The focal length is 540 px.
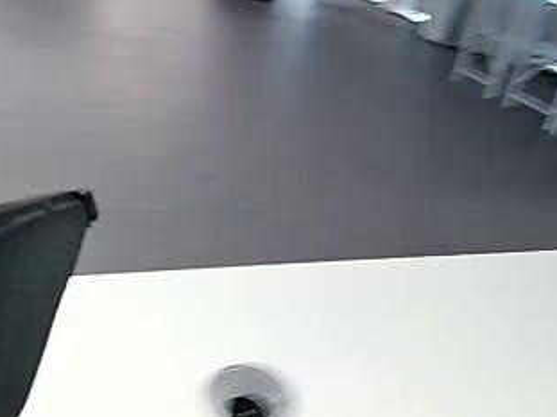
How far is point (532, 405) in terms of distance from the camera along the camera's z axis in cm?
39.8

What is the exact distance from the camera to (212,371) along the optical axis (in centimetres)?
39.7

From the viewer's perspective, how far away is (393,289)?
513 millimetres

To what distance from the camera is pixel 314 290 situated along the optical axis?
49.2 centimetres

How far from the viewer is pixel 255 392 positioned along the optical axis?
38.3 cm

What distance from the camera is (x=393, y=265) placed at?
0.550m

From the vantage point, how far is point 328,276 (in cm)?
51.7

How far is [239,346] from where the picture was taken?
42.0cm
